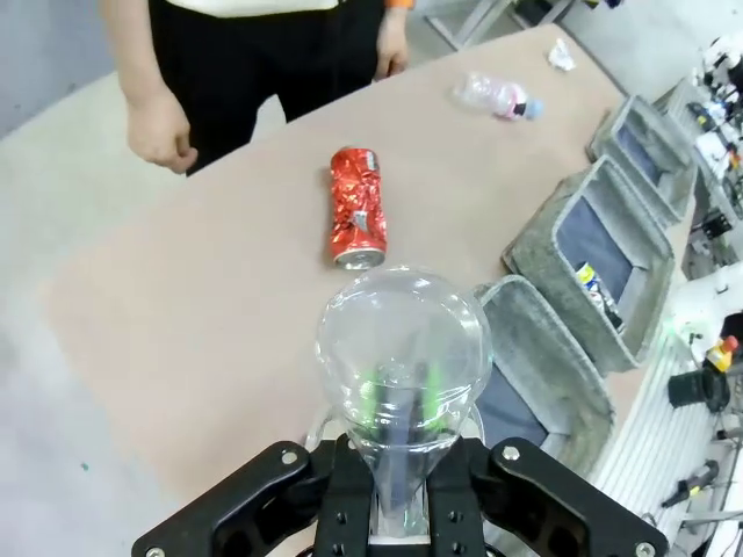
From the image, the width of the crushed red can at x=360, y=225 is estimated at 4.7 centimeters.
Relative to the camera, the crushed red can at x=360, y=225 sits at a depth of 39.8 centimeters.
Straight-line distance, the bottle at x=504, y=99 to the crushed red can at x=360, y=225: 35.7 centimeters.
